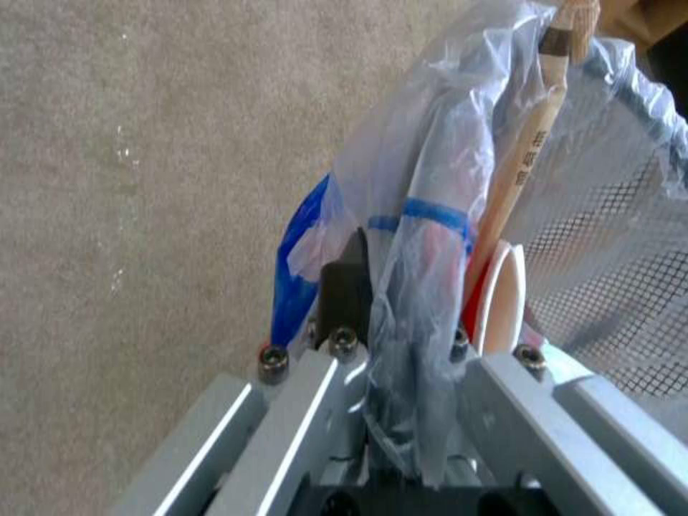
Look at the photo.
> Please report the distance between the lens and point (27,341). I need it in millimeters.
339
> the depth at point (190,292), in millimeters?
422
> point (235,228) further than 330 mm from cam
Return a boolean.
True
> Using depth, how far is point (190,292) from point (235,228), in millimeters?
86
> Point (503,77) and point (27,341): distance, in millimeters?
441
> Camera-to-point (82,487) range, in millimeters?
336
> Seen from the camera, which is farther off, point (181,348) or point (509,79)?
point (181,348)
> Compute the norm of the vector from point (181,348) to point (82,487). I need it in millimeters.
130
